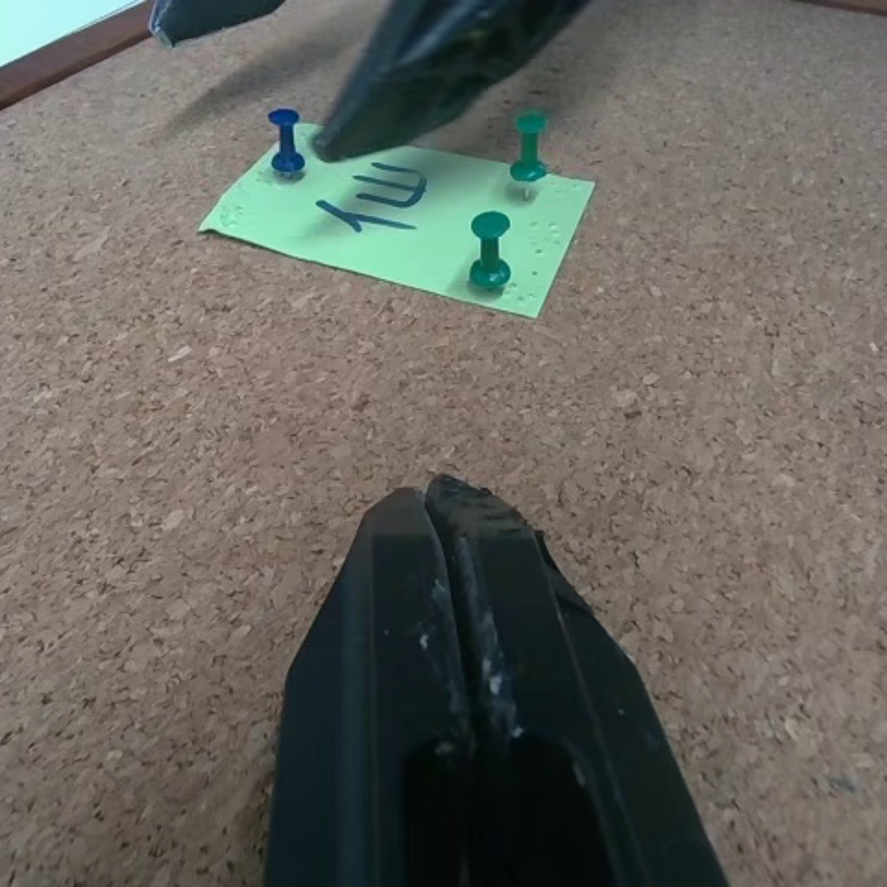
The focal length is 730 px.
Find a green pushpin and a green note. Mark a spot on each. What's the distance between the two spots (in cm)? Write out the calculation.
Green pushpin: pixel (490, 272), depth: about 14.0 cm
Green note: pixel (388, 213), depth: about 15.8 cm
Difference in the image plane: about 2.6 cm
Depth difference = 15.8 - 14.0 = 1.8 cm
Total distance = sqrt(difference in the image plane^2 + depth difference^2) = sqrt(2.6^2 + 1.8^2) = 3.2 cm
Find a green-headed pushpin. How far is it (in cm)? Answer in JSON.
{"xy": [527, 170], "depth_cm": 16.2}
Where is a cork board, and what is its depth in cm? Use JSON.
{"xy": [93, 435], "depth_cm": 12.0}
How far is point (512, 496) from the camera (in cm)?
11.1
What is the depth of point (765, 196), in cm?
15.9
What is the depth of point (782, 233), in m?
0.151
